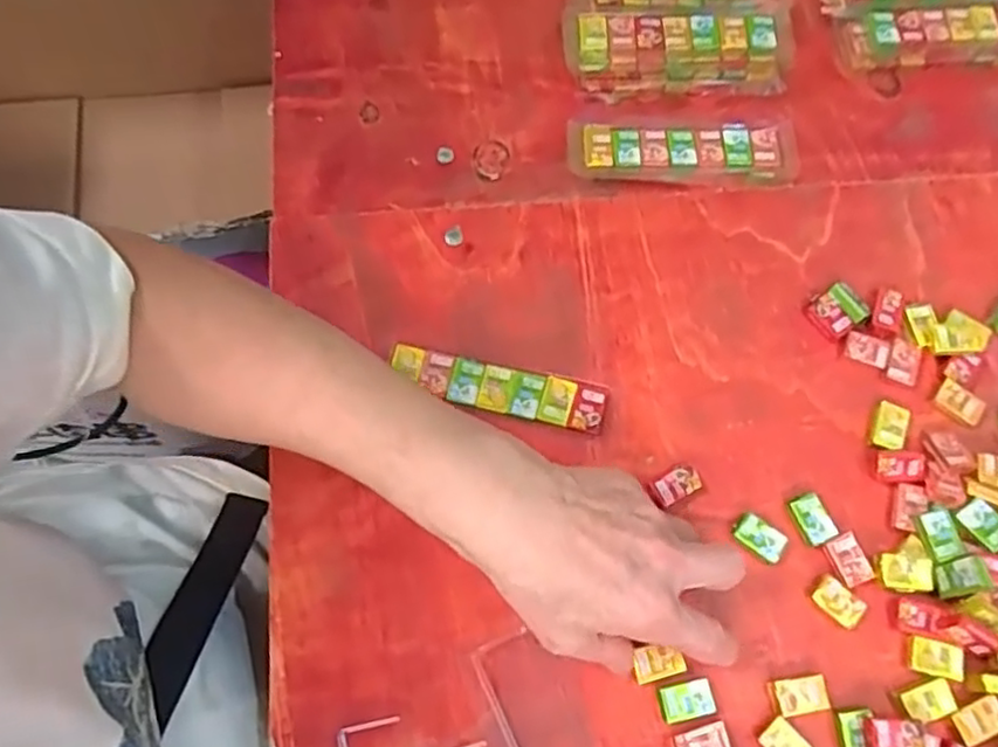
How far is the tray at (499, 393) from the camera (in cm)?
41.4
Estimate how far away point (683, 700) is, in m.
0.37
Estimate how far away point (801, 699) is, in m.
0.37
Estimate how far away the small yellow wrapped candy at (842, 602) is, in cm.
38.8
